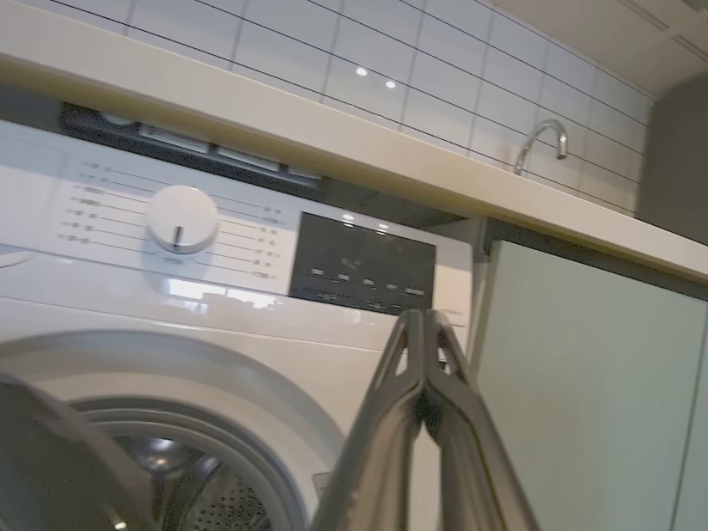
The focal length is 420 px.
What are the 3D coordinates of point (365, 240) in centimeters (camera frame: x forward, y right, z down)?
(39.6, 1.1, -2.3)

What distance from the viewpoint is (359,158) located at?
1.198 ft

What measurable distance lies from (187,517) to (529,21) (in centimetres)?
106.3

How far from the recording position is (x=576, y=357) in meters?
0.428

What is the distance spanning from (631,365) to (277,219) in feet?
1.378

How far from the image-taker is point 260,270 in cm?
37.6

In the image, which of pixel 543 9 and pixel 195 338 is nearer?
pixel 195 338

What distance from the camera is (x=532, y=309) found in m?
0.418

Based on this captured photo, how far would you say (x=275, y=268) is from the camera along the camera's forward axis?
378 millimetres

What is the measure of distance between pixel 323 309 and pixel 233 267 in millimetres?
83

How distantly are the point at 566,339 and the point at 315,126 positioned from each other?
0.332 meters

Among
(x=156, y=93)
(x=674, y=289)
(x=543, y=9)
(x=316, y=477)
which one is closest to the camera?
(x=156, y=93)

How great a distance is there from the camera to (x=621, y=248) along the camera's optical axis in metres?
0.451

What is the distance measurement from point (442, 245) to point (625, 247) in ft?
0.747

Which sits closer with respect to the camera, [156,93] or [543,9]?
[156,93]

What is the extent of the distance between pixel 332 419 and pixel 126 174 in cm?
26.7

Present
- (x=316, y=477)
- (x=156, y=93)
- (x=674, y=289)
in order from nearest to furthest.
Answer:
(x=156, y=93), (x=316, y=477), (x=674, y=289)

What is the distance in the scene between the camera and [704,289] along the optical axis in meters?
0.513

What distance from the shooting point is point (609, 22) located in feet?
2.647

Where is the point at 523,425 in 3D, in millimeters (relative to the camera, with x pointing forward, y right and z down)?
(417, 175, 168)

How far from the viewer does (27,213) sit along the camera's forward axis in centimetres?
35.0

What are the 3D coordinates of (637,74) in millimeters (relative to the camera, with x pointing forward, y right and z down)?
(925, 692, -474)
